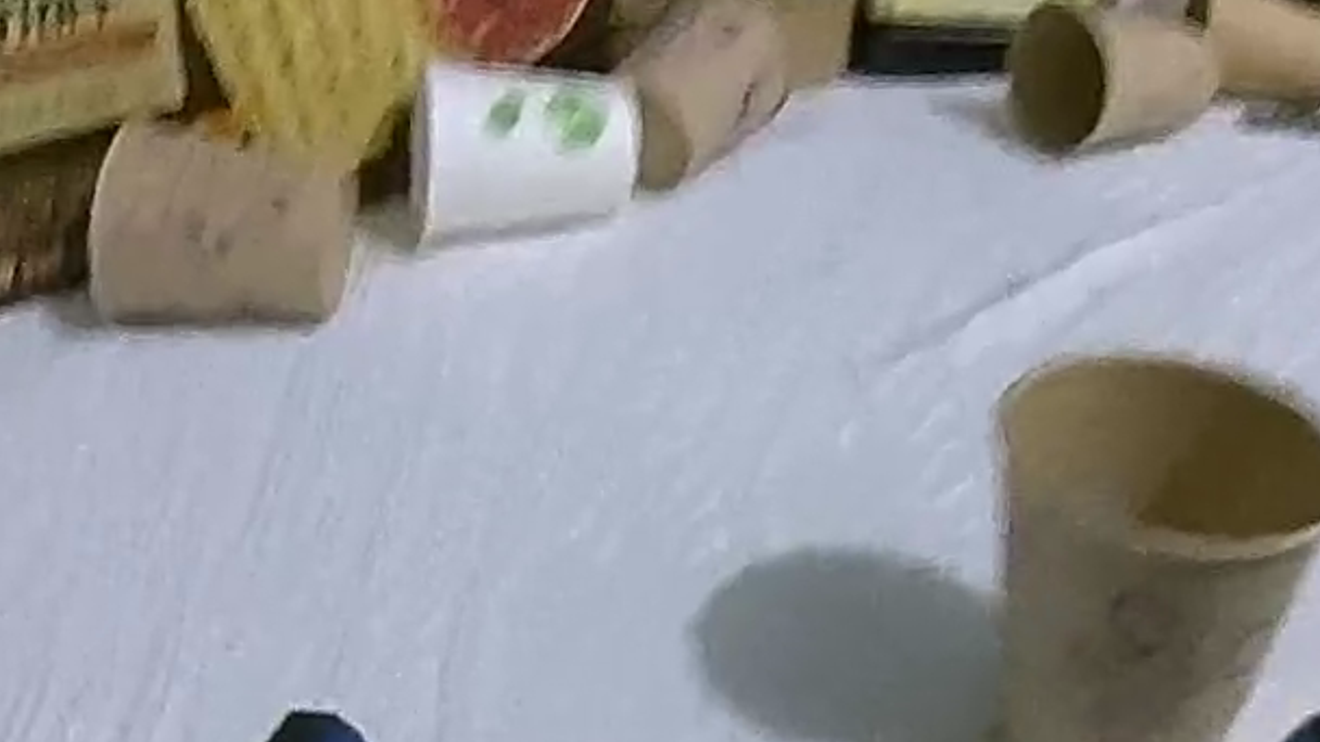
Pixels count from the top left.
Taking error as where the robot ended minus where it should be, in image x increasing rightward: if it should be at the brown cup at pixel (1164,491) but ended at the white cup at pixel (502,148), is the error negative or positive?
=> negative
From the camera, which is not to the left of the other, the brown cup at pixel (1164,491) or the white cup at pixel (502,148)?
=> the brown cup
If the only one of the white cup at pixel (502,148) and the brown cup at pixel (1164,491) left unmoved is the one nearest the lens, is the white cup at pixel (502,148) left unmoved?
=> no
To bring the camera into contact with one of the white cup at pixel (502,148) or the brown cup at pixel (1164,491), which needs more travel?
=> the white cup
